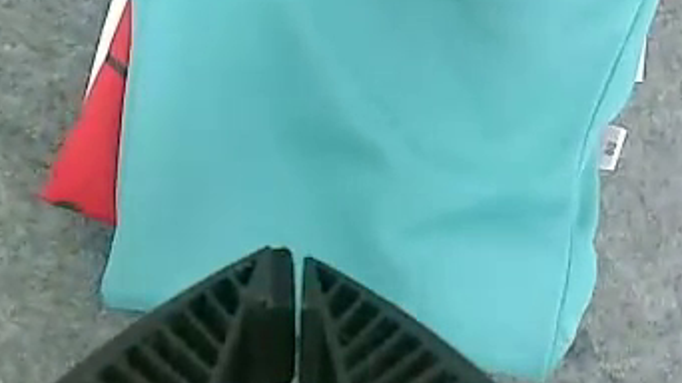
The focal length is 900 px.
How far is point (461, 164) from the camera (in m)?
0.260
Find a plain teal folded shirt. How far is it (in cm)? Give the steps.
Position in the image: (387, 70)
Edge pixels: (135, 4), (627, 96)
Size in pixels = √((627 - 135)² + (96 - 4)²) = 501 px
True size ≈ 14.3 cm
Distance from the camera = focal length · true size / size in pixels = 900 · 14.3 / 501 = 25.7 cm
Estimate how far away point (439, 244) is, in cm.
25.9
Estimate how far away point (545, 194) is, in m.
0.258
